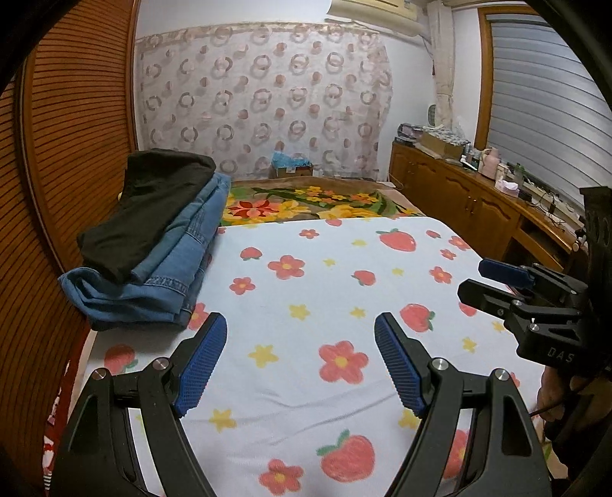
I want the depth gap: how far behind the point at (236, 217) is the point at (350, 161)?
My estimate is 1.00 m.
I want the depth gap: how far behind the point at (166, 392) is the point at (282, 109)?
My estimate is 1.67 m.
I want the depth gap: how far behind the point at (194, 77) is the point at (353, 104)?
My estimate is 0.34 m.
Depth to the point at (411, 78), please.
It's roughly 1.60 m from the lens.
